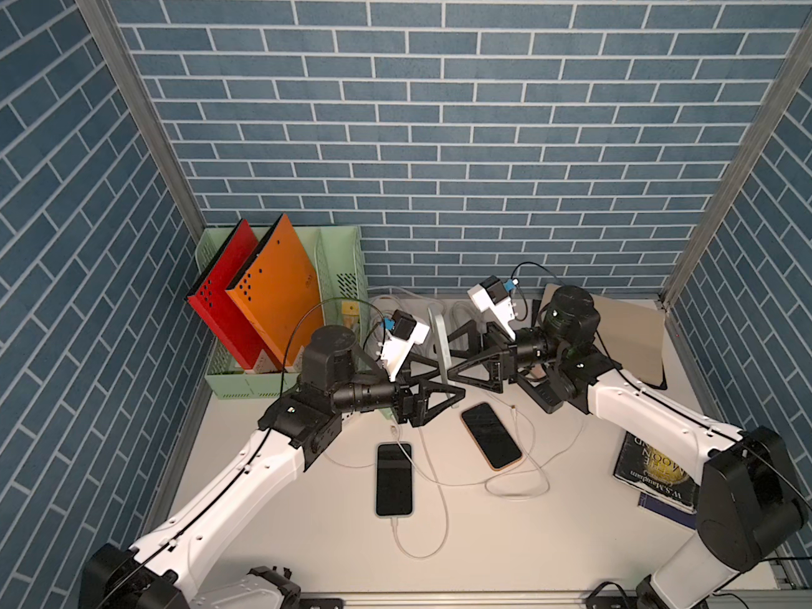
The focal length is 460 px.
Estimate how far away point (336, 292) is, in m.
1.139
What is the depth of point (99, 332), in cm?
77.1
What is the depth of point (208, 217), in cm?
108.2
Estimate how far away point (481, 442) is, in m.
0.953
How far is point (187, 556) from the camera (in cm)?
41.9
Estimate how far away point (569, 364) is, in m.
0.657
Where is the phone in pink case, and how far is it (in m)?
(497, 445), 0.952 m
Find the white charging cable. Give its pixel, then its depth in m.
(539, 462), 0.938 m
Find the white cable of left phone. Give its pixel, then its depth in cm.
(440, 488), 90.5 cm
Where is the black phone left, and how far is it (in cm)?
(394, 467), 91.6 cm
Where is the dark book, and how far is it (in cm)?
(670, 485), 88.0 cm
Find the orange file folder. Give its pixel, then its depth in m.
(267, 285), 0.859 m
